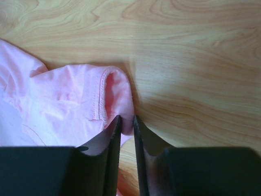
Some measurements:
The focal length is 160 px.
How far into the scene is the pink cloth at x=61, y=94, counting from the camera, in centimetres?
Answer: Somewhere near 18.6 centimetres.
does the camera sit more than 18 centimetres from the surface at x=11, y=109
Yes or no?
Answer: Yes.
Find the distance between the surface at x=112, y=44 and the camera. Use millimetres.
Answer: That's 139 millimetres.
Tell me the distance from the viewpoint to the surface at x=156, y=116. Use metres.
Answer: Roughly 0.138 metres from the viewpoint.
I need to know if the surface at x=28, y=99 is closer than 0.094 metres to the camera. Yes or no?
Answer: No.
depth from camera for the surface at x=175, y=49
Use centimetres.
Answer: Around 11.2 centimetres.
